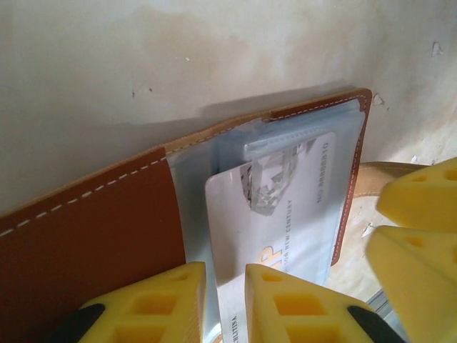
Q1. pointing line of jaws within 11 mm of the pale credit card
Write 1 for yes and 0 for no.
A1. 0

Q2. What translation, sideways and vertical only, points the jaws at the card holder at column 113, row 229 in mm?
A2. 28 mm to the left, 30 mm up.

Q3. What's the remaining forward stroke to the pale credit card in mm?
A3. 10 mm.

